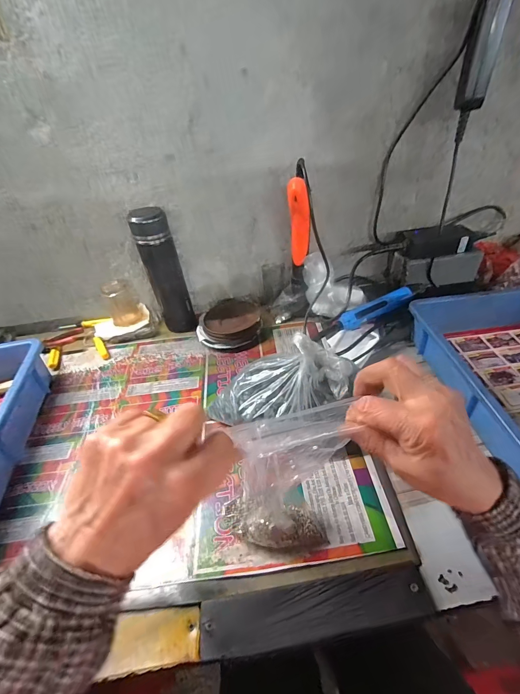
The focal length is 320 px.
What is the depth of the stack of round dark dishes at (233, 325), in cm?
66.4
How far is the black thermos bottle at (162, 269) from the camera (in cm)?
62.0
